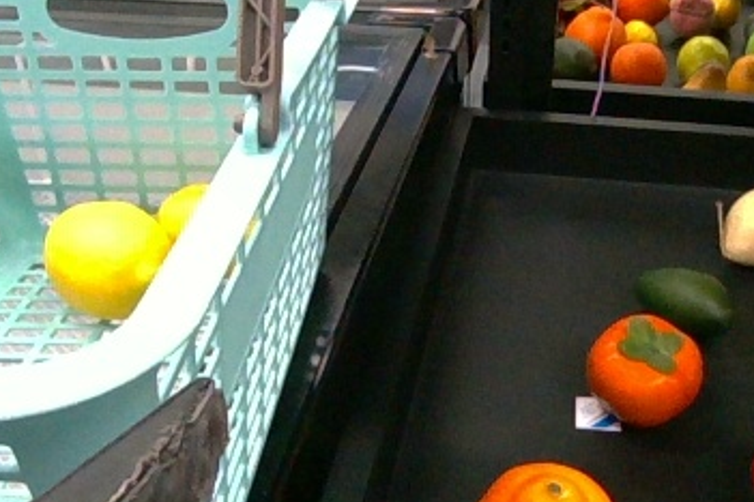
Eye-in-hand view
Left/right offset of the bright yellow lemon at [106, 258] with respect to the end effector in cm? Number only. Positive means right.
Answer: -21.4
